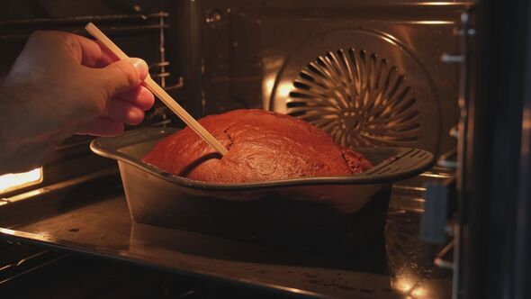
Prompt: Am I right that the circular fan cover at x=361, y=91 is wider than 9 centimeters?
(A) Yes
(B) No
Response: (A) Yes

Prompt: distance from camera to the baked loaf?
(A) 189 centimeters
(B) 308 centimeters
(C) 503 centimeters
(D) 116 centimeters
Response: (D) 116 centimeters

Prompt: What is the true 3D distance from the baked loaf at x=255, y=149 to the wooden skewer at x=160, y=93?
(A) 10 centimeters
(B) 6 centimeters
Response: (A) 10 centimeters

